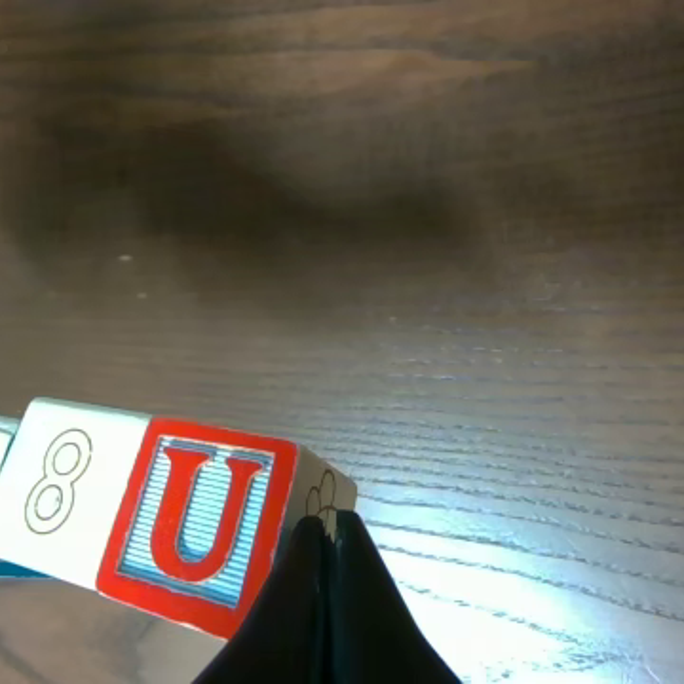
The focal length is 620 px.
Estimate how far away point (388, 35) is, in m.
0.207
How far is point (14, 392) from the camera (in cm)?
28.3
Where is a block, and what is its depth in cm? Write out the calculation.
Location: (225, 483)
Opposite edges: (195, 626), (260, 437)
Size in the image = √((260 - 195)² + (626 - 437)²) = 200 px
True size ≈ 2.9 cm
Depth = focal length × true size / size in the image = 620 × 2.9 / 200 = 9.0 cm
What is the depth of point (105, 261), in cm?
25.9
